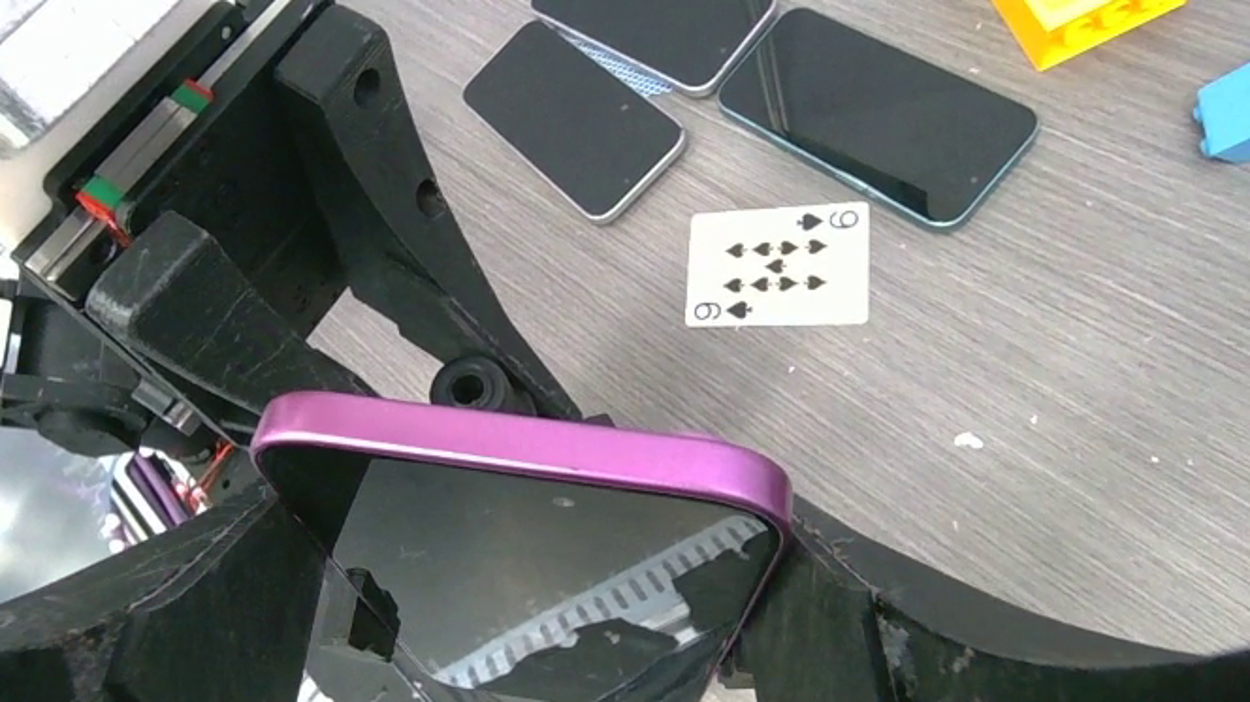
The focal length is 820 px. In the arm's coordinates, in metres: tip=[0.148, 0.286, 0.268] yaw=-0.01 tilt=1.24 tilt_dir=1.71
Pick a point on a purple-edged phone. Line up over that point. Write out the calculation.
Purple-edged phone: at (567, 542)
Going straight down, the gripper lands at: (530, 486)
Gap right in the image ≈ 0.019 m
Gap up in the image ≈ -0.015 m
Image right, in the arm's axes = (cos(yaw), sin(yaw)) = (cos(-0.01), sin(-0.01)) = (1.000, -0.010)
Image up, in the arm's axes = (-sin(yaw), cos(yaw)) = (0.010, 1.000)
Move = gap right × image right + gap up × image up = 0.019 × (1.000, -0.010) + (-0.015) × (0.010, 1.000) = (0.019, -0.015) m
Goal = tip + move = (0.148, 0.286) + (0.019, -0.015) = (0.167, 0.271) m
Length of the move = √(0.019² + (-0.015)²) = 0.024 m
Lined up already (within 0.02 m)? 0.024 ≥ 0.02, so no
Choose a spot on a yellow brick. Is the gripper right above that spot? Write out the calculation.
Yellow brick: at (1072, 0)
Going straight down, the gripper lands at: (530, 486)
Gap right in the image ≈ 0.160 m
Gap up in the image ≈ 0.246 m
Image right, in the arm's axes = (cos(yaw), sin(yaw)) = (cos(-0.01), sin(-0.01)) = (1.000, -0.010)
Image up, in the arm's axes = (-sin(yaw), cos(yaw)) = (0.010, 1.000)
Move = gap right × image right + gap up × image up = 0.160 × (1.000, -0.010) + 0.246 × (0.010, 1.000) = (0.162, 0.244) m
Goal = tip + move = (0.148, 0.286) + (0.162, 0.244) = (0.310, 0.530) m
Length of the move = √(0.162² + 0.244²) = 0.293 m
Lined up (within 0.02 m)? 0.293 ≥ 0.02, so no
